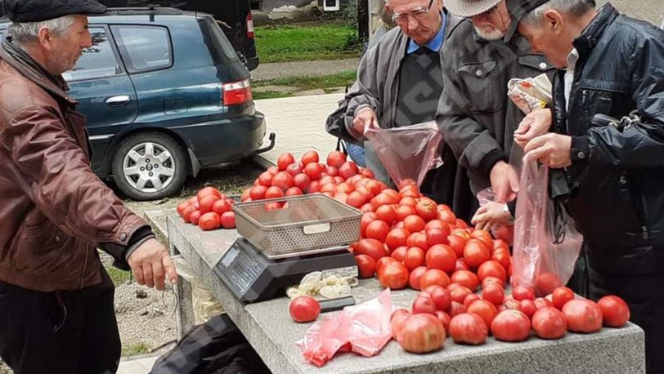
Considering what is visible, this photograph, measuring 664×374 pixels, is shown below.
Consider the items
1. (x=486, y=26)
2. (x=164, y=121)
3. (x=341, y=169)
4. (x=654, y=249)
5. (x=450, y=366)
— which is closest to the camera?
(x=450, y=366)

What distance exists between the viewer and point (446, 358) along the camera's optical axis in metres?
2.31

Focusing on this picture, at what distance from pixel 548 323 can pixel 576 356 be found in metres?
0.12

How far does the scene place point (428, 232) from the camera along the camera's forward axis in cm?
297

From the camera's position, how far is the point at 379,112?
423 centimetres

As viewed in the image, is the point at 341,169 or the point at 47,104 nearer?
the point at 47,104

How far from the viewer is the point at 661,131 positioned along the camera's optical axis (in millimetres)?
2444

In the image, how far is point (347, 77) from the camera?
1675cm

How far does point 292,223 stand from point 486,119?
1.17 meters

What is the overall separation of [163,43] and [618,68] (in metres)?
6.90

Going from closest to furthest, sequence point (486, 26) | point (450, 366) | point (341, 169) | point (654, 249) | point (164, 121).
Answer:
point (450, 366) → point (654, 249) → point (486, 26) → point (341, 169) → point (164, 121)

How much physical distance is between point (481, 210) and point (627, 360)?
0.88 meters

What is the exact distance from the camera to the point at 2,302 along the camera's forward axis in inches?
126

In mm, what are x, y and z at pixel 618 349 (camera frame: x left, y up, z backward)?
(-778, -440, -2414)

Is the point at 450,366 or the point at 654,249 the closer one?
the point at 450,366

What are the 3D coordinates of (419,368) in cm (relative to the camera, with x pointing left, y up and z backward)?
(-23, -47, -229)

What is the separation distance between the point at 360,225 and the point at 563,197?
0.65 meters

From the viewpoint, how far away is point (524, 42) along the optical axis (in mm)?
3610

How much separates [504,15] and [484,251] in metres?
0.91

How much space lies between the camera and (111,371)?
3.65m

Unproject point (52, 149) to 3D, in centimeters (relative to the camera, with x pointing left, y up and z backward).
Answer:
(86, 12, -276)

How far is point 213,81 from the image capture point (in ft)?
29.2

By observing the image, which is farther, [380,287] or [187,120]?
[187,120]
